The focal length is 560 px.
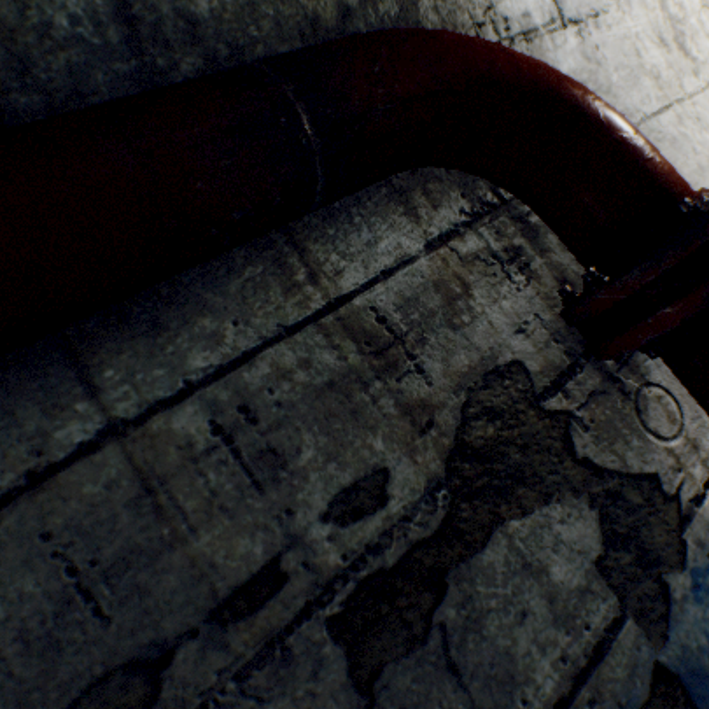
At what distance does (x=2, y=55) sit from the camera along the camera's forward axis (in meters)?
0.71

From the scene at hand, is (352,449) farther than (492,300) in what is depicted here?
No

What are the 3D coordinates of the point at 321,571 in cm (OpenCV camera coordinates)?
(-4, 29, 80)

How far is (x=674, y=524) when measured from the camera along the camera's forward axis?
999 mm

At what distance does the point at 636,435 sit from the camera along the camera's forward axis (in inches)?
41.0

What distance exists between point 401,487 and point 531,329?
1.32ft

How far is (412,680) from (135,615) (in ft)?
1.20

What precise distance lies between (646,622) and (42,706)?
2.77 feet

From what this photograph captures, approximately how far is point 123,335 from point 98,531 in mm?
249

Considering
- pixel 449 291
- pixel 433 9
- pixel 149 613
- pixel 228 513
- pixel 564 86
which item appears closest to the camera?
pixel 149 613

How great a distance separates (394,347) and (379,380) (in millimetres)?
67

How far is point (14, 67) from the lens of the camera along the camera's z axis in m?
0.72

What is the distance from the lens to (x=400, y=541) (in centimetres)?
85

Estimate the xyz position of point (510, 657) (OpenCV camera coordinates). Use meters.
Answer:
(0.23, 0.43, 0.84)

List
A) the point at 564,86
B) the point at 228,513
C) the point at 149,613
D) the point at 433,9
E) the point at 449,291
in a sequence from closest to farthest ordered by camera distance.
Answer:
the point at 149,613 < the point at 228,513 < the point at 564,86 < the point at 449,291 < the point at 433,9

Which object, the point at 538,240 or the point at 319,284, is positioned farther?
the point at 538,240

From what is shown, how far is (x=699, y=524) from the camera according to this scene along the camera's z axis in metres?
1.01

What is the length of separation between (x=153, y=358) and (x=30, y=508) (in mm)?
224

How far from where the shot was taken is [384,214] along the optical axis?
997mm

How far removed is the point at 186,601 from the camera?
0.75 metres

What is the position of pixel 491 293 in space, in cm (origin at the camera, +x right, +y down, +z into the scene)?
(26, -12, 104)

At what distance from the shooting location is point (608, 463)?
1000 millimetres

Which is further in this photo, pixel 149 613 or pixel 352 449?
pixel 352 449
